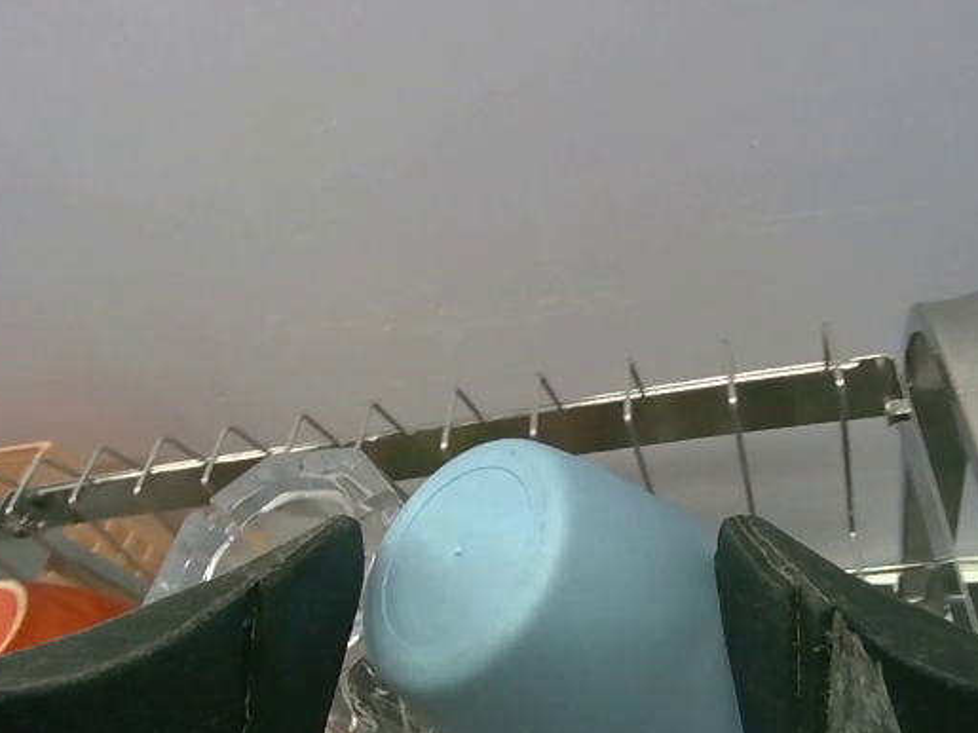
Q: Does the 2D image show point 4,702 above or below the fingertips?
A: Point 4,702 appears below the fingertips in the 2D image.
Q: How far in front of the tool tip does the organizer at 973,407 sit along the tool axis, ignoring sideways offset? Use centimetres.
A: About 2.1 centimetres, forward only.
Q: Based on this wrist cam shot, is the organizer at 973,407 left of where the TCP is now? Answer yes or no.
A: No.
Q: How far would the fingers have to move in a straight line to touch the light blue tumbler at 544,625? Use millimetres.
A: Approximately 32 millimetres.
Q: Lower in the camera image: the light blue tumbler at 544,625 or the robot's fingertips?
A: In the camera image, the light blue tumbler at 544,625 appears lower than the robot's fingertips.
